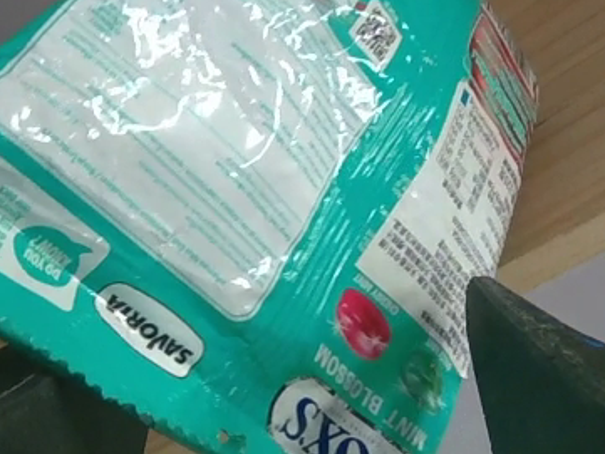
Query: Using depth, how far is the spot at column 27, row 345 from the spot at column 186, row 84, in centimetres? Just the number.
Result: 4.6
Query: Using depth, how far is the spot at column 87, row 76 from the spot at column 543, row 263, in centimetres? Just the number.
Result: 14.6
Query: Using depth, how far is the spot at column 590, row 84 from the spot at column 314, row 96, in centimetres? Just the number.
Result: 14.3
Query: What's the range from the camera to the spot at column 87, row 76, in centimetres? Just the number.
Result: 9.7
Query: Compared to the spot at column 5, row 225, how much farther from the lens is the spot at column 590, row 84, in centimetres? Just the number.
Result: 13.7
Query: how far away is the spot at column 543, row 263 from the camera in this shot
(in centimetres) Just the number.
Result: 19.4
